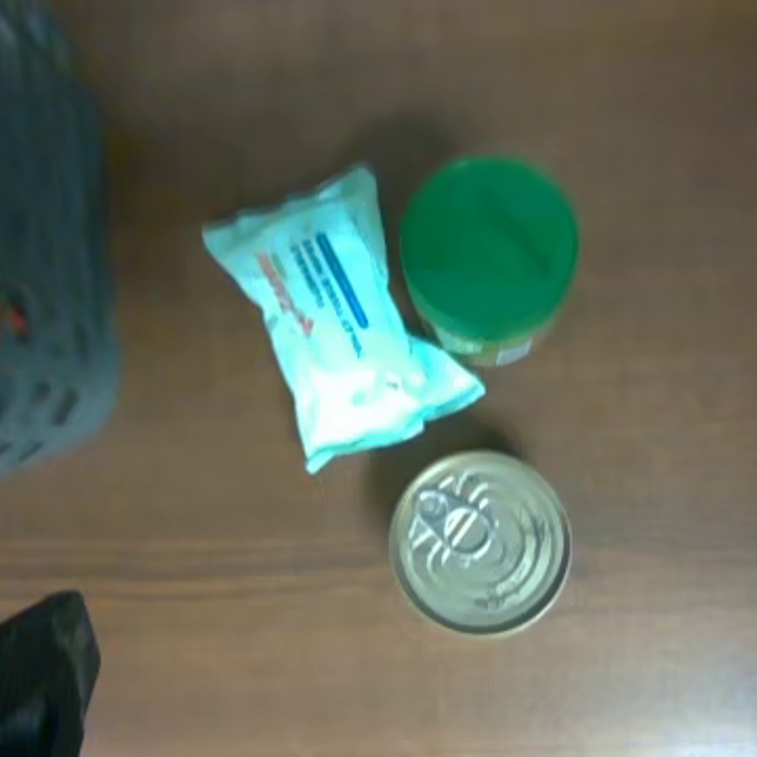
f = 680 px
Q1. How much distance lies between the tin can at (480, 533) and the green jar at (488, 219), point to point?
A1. 5.0 inches.

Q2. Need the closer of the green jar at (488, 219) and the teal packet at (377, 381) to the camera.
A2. The green jar.

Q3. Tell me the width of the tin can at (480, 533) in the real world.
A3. 2.9 inches.

